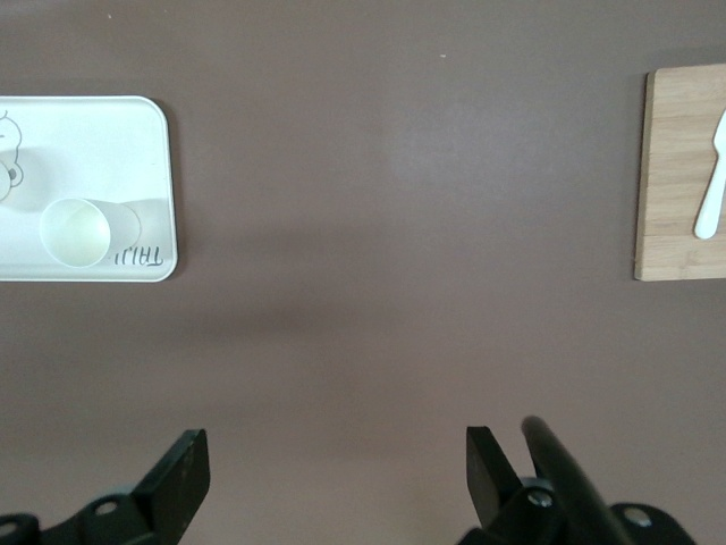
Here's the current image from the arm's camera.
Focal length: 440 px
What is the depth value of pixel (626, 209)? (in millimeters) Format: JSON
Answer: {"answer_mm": 521}
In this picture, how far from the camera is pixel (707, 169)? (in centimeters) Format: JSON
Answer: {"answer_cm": 49.5}
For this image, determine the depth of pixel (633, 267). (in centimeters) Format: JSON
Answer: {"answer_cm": 53.4}
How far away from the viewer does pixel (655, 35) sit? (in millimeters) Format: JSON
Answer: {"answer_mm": 483}
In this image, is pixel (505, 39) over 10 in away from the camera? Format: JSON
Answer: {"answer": true}
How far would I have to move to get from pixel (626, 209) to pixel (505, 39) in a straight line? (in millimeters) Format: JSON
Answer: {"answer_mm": 245}
